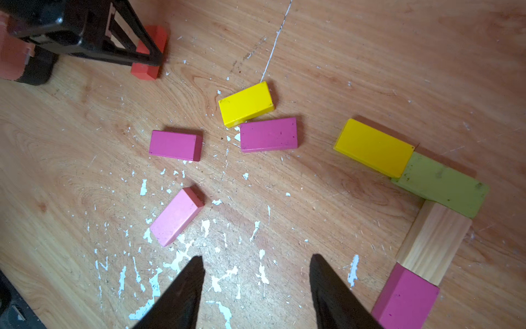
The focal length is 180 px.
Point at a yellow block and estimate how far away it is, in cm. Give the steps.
Position in the image: (247, 104)
Edges: (222, 114), (270, 95)
Span in pixels = sqrt((270 - 222)**2 + (114 - 95)**2) = 52 px
Physical span ~ 5.8 cm
Distance from the camera = focal length * physical span / span in pixels = 180 * 5.8 / 52 = 20.1 cm
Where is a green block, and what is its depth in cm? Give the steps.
Position in the image: (435, 182)
Edges: (432, 200), (448, 167)
Span in pixels = sqrt((448 - 432)**2 + (200 - 167)**2) = 37 px
Physical span ~ 3.0 cm
Distance from the camera = focal length * physical span / span in pixels = 180 * 3.0 / 37 = 14.6 cm
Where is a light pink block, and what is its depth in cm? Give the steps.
Position in the image: (185, 206)
Edges: (157, 238), (195, 194)
Span in pixels = sqrt((195 - 157)**2 + (238 - 194)**2) = 58 px
Physical span ~ 6.5 cm
Distance from the camera = focal length * physical span / span in pixels = 180 * 6.5 / 58 = 20.2 cm
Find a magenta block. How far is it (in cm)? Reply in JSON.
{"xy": [408, 295], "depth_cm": 16.0}
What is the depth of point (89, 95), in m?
0.280
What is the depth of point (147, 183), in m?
0.243
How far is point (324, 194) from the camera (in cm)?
19.4
